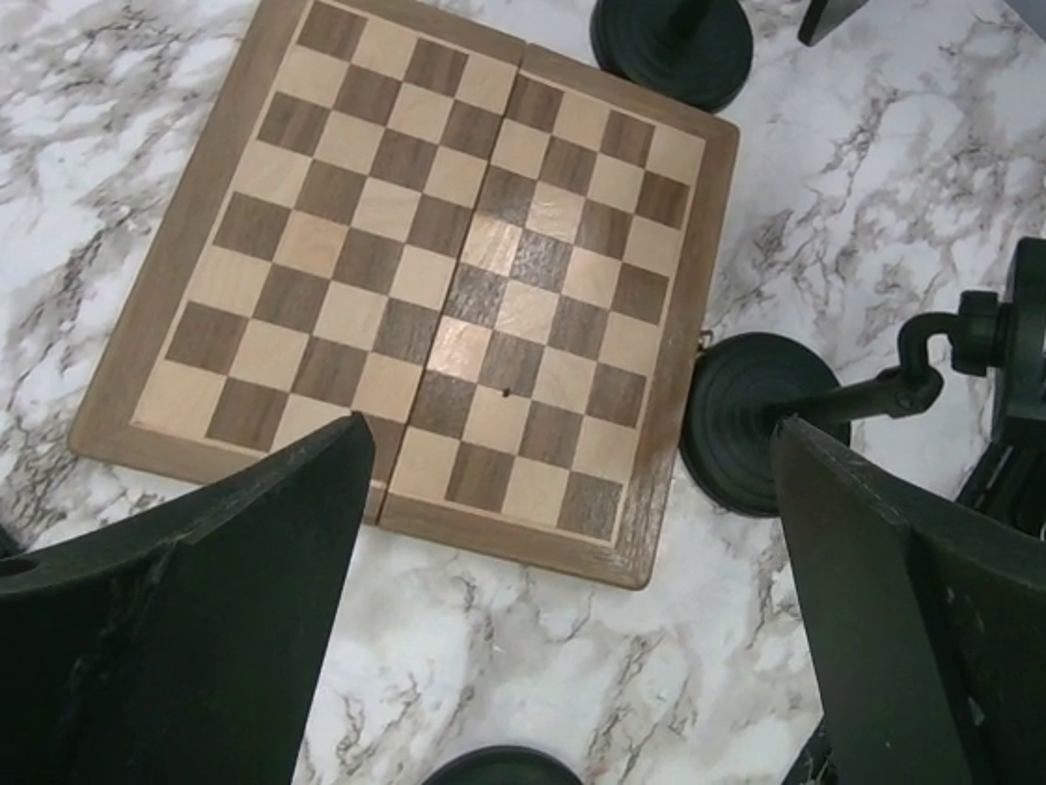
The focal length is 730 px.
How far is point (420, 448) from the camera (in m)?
0.368
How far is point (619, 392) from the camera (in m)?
0.403
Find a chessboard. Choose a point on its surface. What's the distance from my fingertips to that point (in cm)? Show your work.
Where the fingertips would meet: at (570, 438), depth ≈ 14.9 cm
Chessboard: at (437, 230), depth ≈ 39.5 cm
Forward = object depth − fingertip depth = 39.5 − 14.9 = 24.6 cm
Right of the fingertips ≈ -8.3 cm
Down from the fingertips ≈ -8.2 cm
Distance = √(forward² + right² + down²) = √(24.6² + (-8.3)² + (-8.2)²) = 27.2 cm
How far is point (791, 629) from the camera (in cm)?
42.7
